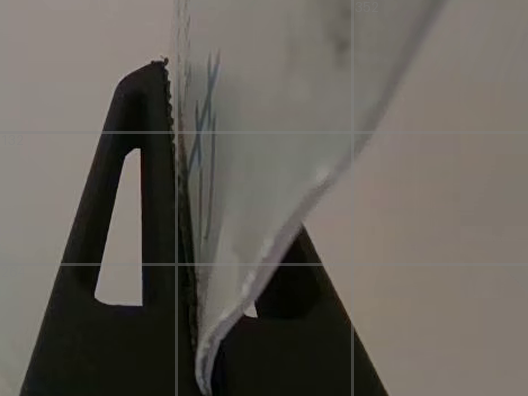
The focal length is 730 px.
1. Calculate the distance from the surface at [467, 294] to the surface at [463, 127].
6.9 cm
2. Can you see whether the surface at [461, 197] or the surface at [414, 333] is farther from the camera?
The surface at [414, 333]
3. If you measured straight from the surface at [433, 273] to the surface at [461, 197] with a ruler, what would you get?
4.0 cm
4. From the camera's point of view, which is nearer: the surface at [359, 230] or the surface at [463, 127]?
The surface at [463, 127]
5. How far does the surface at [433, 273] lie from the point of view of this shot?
29.1 cm
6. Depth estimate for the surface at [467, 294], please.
28.6 cm
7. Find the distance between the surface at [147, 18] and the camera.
33.7 cm
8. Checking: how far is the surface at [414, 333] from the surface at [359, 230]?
4.7 cm
